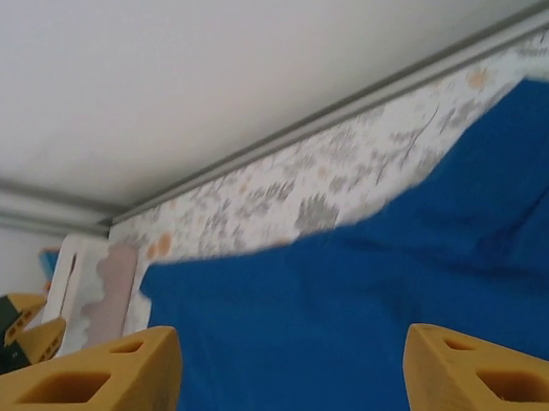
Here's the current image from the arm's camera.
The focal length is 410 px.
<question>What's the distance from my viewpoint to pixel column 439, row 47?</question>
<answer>Around 0.353 m</answer>
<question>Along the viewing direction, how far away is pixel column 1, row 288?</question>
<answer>Around 0.749 m</answer>
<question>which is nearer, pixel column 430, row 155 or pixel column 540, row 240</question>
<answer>Pixel column 540, row 240</answer>
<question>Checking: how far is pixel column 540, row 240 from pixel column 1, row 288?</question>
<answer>Around 0.828 m</answer>
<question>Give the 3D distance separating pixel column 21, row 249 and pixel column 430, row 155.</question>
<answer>Around 0.756 m</answer>
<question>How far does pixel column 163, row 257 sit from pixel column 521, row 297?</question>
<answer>Around 0.502 m</answer>
